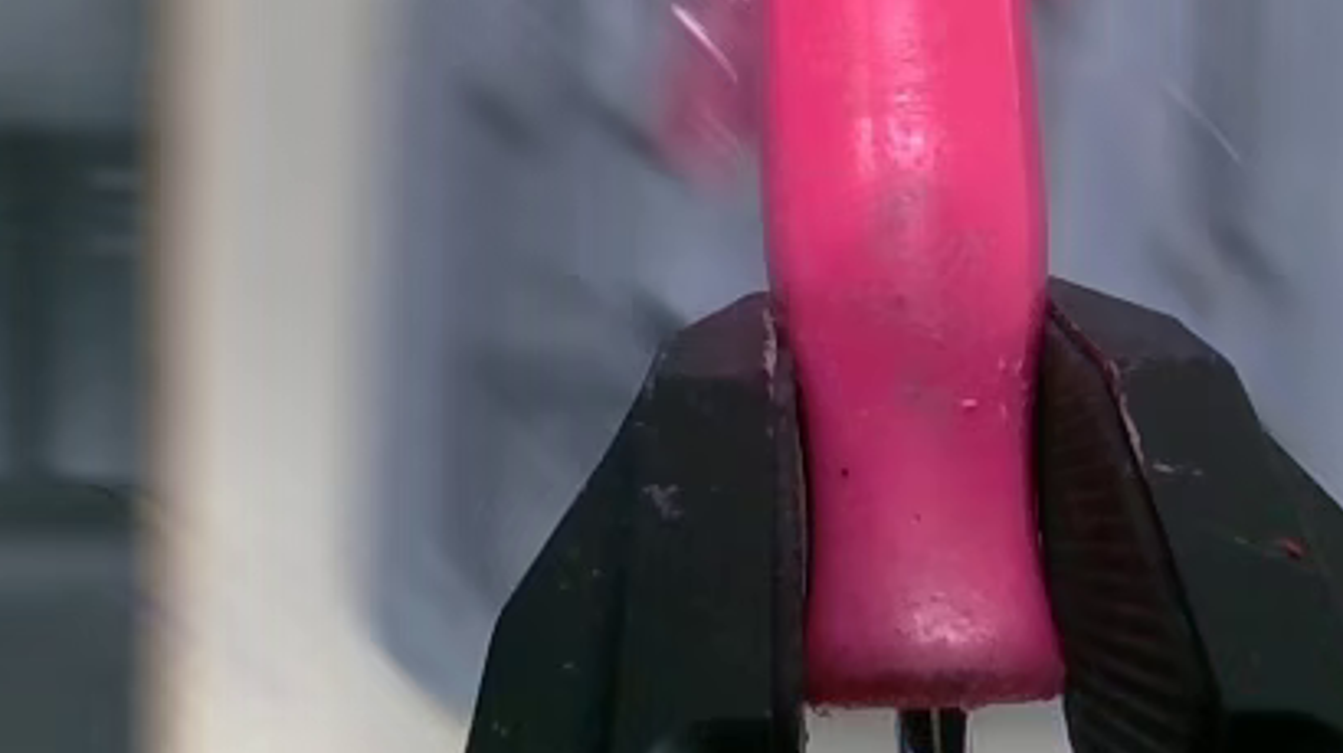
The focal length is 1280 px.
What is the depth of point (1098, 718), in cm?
7.2
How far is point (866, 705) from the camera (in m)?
0.080
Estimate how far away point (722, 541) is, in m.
0.065
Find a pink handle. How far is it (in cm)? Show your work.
Location: (889, 31)
Edge pixels: (764, 142), (1032, 126)
Size in the image = √((1032 − 764)² + (142 − 126)²) = 268 px
Physical size ≈ 1.9 cm
Distance = focal length × physical size / size in the image = 1280 × 1.9 / 268 = 9.1 cm
